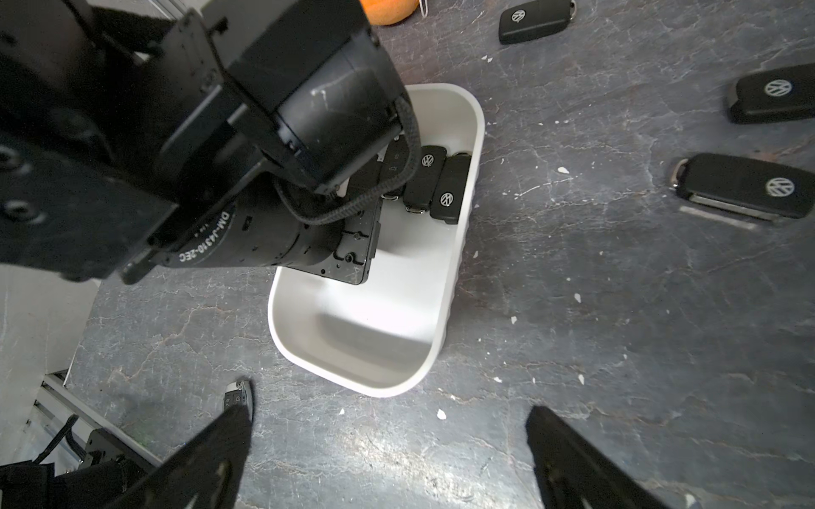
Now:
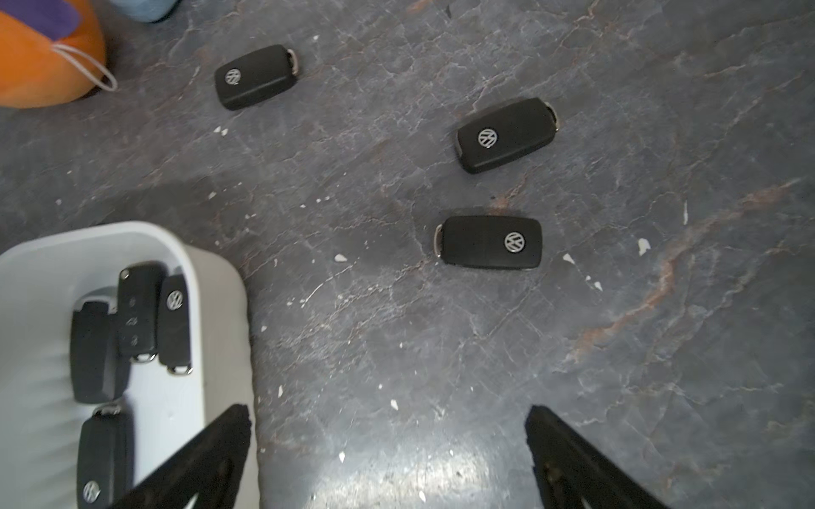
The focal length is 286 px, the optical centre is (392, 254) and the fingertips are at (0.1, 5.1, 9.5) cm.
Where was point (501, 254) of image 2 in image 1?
[756, 195]
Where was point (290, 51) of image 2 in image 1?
[573, 2]
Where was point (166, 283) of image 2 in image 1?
[423, 149]
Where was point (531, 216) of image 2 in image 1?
[809, 171]
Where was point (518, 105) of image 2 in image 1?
out of view
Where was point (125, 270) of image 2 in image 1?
[397, 135]
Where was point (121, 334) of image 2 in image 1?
[384, 173]
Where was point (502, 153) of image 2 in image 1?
[792, 105]
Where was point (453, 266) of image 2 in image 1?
[684, 201]
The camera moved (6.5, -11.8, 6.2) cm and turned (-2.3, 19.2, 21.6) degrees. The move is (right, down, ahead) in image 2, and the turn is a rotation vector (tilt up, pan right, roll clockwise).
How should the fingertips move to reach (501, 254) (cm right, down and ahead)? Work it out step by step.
Same point in image 1: (756, 195)
Lens distortion: small
Corrected for the turn = (756, 195) rotated by (2.3, -19.2, -21.6) degrees = (546, 116)
Shift in y = 116 - 254 = -138 px
Pixels from centre = 116 - 254 = -138 px
Depth = (focal length * move down - pixels from centre * move ahead) / shift = (286 * (-11.8) - (-138) * 6.2) / (-138) = (-3374.8 - (-855.6)) / (-138) = -2519.2 / (-138) = 18.3 cm
Right of the camera = (x - centre x) * depth / focal length = (501 - 392) * 18.3 / 286 = 7.0 cm
Down from the camera = (y - centre y) * depth / focal length = (254 - 254) * 18.3 / 286 = 0.0 cm
From the fingertips = (right, down, depth) - fingertips = (7.0, 0.0, 18.3) - (0.1, 5.1, 9.5) = (6.9, -5.1, 8.8) cm
Would the fingertips close on that exact spot? no
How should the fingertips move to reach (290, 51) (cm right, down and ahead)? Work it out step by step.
Same point in image 1: (573, 2)
Lens distortion: small, but non-square pixels can throw off triangulation
Depth by eye: about 23.1 cm
Right of the camera: about -8.2 cm
Down from the camera: about -15.3 cm
From the fingertips = (right, down, depth) - fingertips = (-8.2, -15.3, 23.1) - (0.1, 5.1, 9.5) = (-8.3, -20.4, 13.6) cm
Would the fingertips close on that exact spot? no
